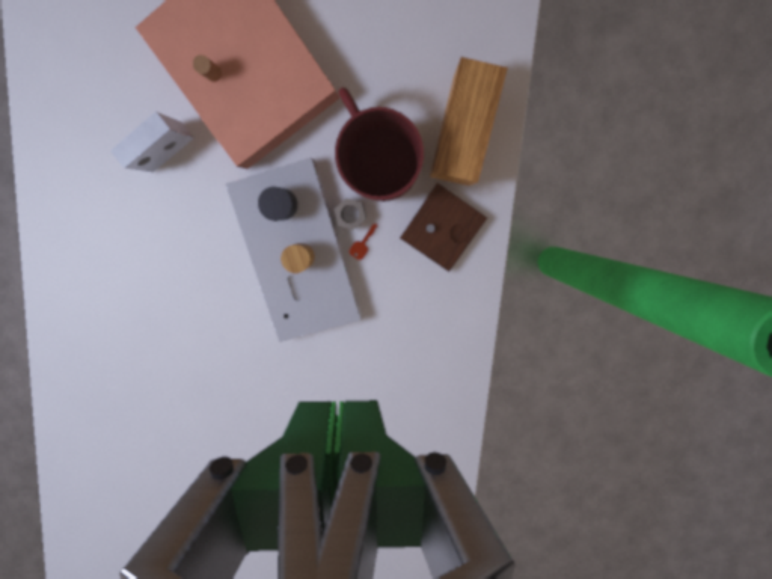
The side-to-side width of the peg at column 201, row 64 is 1.8 cm.
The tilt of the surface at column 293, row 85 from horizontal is 0°.
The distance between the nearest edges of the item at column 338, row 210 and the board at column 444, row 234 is 4.4 cm.
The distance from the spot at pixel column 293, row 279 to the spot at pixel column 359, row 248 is 8.6 cm.
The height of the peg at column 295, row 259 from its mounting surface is 2.8 cm.
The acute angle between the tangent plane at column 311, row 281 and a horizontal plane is 0°.
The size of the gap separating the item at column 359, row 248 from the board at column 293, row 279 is 0.7 cm.
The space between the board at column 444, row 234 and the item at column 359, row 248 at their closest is 2.8 cm.
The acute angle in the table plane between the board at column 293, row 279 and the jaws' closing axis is 74°.
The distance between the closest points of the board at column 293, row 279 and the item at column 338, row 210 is 0.6 cm.
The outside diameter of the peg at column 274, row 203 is 3.6 cm.
